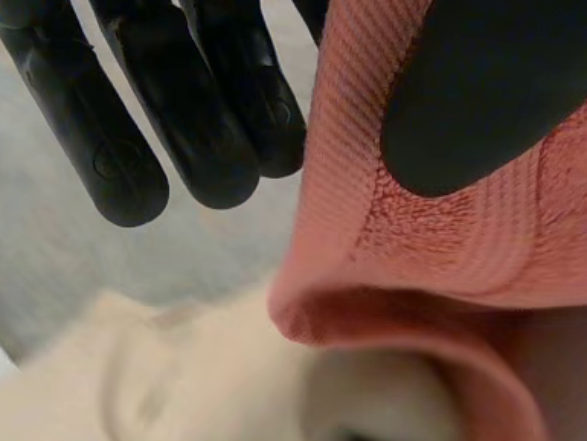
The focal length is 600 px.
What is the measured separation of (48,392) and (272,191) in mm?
351

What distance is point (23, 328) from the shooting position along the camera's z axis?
0.638 meters

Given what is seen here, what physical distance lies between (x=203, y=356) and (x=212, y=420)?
0.040m

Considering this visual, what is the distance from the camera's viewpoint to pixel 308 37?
0.637m

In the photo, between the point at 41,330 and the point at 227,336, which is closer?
the point at 227,336

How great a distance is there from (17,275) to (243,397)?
1.487ft

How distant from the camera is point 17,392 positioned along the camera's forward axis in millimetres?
372

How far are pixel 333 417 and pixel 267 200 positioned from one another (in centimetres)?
42.3

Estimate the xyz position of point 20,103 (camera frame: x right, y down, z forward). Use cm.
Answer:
(-27.5, -11.9, 59.9)

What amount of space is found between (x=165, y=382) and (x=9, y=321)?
40.4 centimetres

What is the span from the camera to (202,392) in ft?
0.919

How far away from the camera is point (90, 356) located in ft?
1.185

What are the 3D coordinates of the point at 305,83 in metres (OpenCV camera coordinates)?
(0.013, -0.148, 0.645)

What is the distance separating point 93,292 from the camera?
0.643 m

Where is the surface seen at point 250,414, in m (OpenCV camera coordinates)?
(-0.018, 0.082, 0.254)

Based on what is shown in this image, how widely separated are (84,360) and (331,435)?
0.179m

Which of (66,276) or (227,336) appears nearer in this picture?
(227,336)

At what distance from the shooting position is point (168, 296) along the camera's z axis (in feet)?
2.152

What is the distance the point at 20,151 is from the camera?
0.607m

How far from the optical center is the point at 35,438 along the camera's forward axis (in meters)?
0.337
